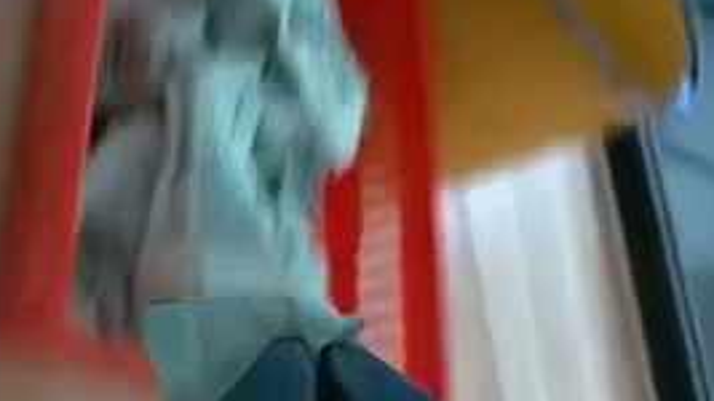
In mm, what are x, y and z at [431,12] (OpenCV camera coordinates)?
(22, -58, 275)

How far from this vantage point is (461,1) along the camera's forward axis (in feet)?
0.879

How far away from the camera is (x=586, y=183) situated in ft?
1.453

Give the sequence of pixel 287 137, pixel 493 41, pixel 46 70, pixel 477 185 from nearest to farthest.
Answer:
pixel 46 70 → pixel 287 137 → pixel 493 41 → pixel 477 185

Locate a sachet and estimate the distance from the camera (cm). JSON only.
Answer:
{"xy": [236, 340], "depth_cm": 10.8}

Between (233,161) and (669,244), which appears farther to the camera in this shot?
(669,244)

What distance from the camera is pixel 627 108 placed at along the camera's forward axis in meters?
0.276

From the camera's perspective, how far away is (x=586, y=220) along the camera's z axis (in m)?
0.431

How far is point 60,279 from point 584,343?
0.964ft

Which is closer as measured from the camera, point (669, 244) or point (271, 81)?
point (271, 81)

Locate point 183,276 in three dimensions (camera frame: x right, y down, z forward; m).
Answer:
(-0.039, 0.017, 0.189)

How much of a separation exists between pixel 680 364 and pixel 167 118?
0.315m

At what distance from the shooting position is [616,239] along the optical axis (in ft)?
1.470

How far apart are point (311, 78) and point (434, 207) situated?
5.4 cm

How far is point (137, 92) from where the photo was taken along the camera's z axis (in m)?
0.205

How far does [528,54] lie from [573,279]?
16.7cm

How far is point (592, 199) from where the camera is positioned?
0.442 meters

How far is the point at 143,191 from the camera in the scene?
20.0 cm
